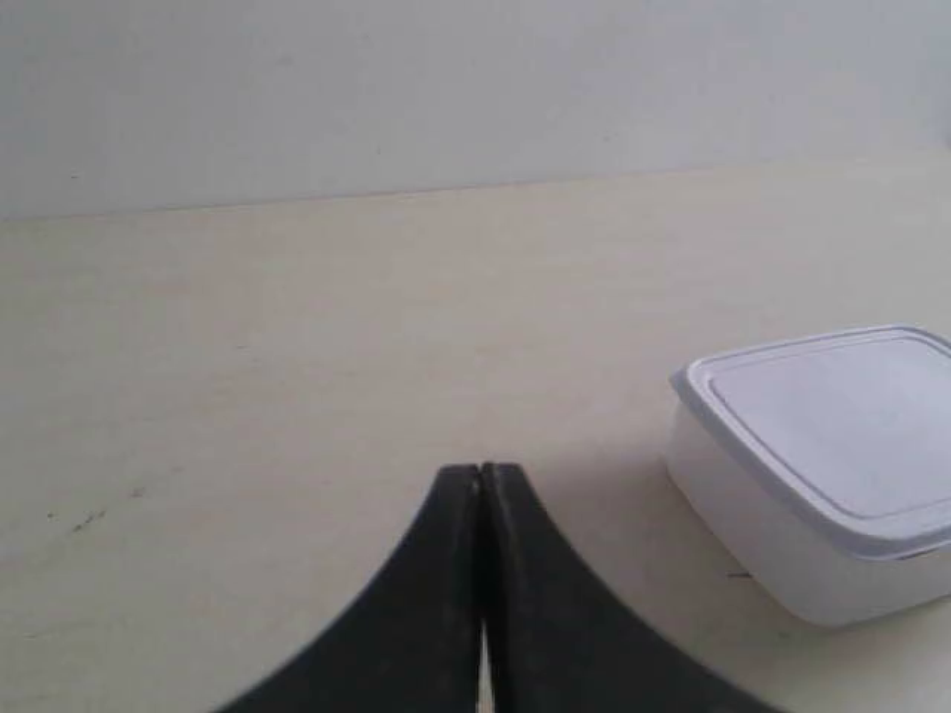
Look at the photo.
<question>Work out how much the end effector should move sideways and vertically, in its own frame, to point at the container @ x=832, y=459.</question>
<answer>15.9 cm right, 10.1 cm down</answer>
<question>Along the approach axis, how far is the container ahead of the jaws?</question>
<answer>18.7 cm</answer>
